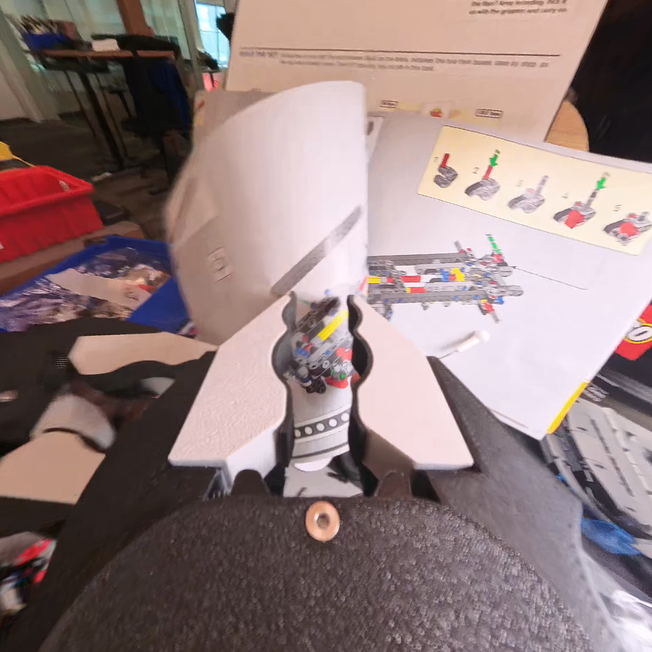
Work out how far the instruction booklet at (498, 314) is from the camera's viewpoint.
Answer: 21.0 cm
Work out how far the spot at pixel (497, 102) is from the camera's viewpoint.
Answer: 18.9 cm
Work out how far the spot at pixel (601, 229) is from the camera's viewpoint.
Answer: 18.0 cm
